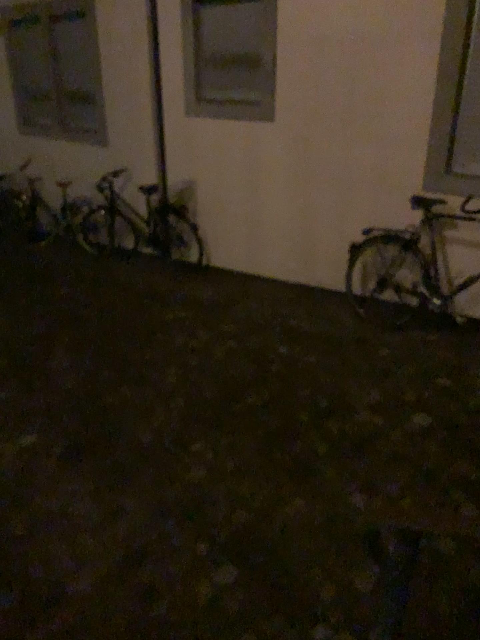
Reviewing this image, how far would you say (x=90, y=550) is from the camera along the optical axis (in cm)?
222

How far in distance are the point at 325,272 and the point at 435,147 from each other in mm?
1412

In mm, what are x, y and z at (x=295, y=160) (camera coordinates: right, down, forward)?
(482, -1316, 4621)

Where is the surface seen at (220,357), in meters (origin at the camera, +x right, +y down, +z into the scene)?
(-0.14, 0.32, 3.88)

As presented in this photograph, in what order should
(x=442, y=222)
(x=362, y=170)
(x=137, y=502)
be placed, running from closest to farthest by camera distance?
(x=137, y=502) → (x=442, y=222) → (x=362, y=170)

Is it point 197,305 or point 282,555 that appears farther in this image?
point 197,305

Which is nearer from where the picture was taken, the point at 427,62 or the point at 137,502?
the point at 137,502

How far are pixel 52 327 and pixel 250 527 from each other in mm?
2825

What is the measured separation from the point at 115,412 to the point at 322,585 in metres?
1.68

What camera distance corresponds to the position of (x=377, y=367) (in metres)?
3.58

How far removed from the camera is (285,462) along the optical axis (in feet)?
8.84

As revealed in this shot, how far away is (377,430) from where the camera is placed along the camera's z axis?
2.91 m

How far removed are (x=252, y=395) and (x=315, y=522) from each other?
1.14 m

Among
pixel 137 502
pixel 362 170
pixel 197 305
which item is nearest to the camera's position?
pixel 137 502

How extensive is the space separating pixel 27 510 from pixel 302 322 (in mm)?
2546

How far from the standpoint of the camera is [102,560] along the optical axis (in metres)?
2.16

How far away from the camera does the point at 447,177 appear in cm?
385

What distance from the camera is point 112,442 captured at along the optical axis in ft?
9.64

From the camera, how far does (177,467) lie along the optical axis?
8.85ft

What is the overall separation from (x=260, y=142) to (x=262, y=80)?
0.51 metres

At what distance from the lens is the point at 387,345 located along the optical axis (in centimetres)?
387

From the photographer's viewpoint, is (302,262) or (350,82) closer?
(350,82)

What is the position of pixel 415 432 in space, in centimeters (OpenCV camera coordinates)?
(94, 64, 288)
